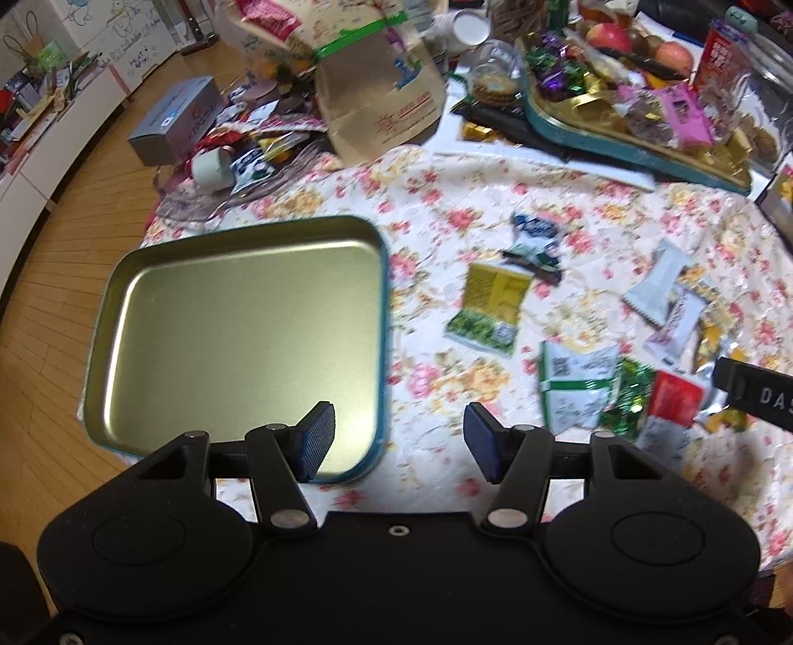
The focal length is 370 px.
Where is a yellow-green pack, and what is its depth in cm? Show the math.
Location: (491, 310)
Edges: (462, 296), (518, 314)
Span in pixels = sqrt((518 - 462)**2 + (314 - 296)**2) = 59 px
Physical span ~ 4.2 cm
Depth = focal length * physical span / span in pixels = 370 * 4.2 / 59 = 26.3 cm
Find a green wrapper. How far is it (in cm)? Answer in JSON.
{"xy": [627, 397], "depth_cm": 21.5}
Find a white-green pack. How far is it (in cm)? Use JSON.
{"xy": [575, 392], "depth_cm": 20.7}
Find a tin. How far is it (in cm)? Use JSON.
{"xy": [377, 349], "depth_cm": 26.4}
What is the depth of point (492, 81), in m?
0.31
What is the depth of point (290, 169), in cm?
31.8
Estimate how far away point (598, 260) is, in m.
0.27
